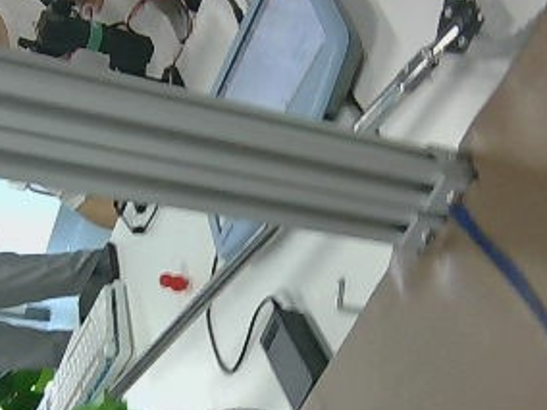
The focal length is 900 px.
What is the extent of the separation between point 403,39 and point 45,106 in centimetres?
42.6

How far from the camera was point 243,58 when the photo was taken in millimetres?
1005

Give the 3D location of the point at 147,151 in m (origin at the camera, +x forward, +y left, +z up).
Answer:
(0.478, 0.067, 0.029)

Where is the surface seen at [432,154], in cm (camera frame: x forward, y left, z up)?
(56.2, -9.7, 3.0)

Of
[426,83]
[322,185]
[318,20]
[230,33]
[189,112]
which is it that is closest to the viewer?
[189,112]

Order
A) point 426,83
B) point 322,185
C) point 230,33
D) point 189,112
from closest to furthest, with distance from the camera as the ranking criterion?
point 189,112 < point 322,185 < point 426,83 < point 230,33

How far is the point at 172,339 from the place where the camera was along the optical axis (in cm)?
95.9

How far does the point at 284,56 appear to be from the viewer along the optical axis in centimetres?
91.6

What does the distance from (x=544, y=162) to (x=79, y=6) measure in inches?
33.39

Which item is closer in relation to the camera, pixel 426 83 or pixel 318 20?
pixel 426 83

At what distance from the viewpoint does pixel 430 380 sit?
0.577 metres

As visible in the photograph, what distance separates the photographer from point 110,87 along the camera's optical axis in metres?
0.461

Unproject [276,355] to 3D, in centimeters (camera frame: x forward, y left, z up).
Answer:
(84.5, -0.3, -14.3)

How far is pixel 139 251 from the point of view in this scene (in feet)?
4.148

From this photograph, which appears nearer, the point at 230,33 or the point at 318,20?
the point at 318,20

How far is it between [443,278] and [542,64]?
14.2 centimetres

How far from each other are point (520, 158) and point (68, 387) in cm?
98.9

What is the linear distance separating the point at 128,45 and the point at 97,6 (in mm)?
105

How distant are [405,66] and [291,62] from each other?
0.616ft

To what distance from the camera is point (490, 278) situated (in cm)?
54.6

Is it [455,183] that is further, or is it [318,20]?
[318,20]

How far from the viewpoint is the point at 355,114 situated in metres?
0.841

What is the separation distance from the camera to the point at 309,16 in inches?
34.77
